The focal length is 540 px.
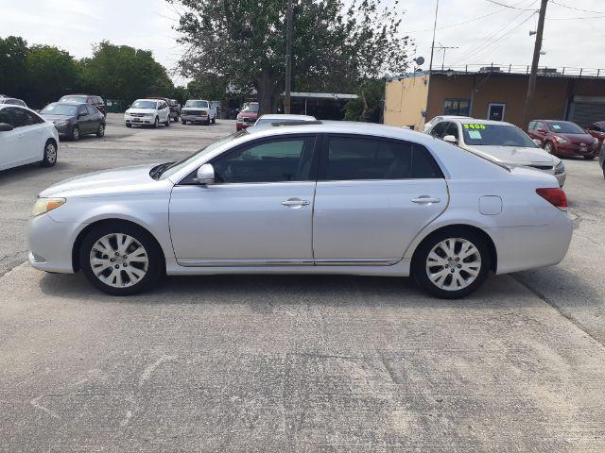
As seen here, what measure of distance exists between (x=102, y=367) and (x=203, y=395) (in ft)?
2.68

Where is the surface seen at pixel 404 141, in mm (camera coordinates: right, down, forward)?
(947, -798, 5016)

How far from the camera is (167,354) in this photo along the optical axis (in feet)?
12.6

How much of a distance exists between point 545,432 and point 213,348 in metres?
2.24

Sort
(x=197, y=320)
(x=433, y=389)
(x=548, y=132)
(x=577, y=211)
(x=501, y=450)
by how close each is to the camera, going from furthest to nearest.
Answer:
(x=548, y=132), (x=577, y=211), (x=197, y=320), (x=433, y=389), (x=501, y=450)

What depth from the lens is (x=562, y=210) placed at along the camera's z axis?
5078 millimetres

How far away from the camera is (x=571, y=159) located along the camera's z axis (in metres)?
21.5

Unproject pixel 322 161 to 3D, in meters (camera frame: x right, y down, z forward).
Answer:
(0.18, -0.59, 4.88)

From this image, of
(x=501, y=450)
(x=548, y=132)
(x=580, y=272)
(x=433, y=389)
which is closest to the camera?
(x=501, y=450)

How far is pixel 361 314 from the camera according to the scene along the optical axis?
462 cm

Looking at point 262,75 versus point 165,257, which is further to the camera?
point 262,75

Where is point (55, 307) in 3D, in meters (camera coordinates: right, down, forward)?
(-2.14, 0.70, 4.66)

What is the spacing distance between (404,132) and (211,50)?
27459mm

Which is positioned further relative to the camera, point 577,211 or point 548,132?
point 548,132

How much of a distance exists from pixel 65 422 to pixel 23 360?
2.97 feet

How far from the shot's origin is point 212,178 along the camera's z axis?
4.67 meters

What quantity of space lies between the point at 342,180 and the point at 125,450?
113 inches

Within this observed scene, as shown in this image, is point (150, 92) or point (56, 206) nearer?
point (56, 206)

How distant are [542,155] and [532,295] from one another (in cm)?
577

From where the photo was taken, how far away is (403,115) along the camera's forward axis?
125ft

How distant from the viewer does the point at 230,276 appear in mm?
5512

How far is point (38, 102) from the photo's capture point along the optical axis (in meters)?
55.4

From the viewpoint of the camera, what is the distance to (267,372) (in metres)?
3.63
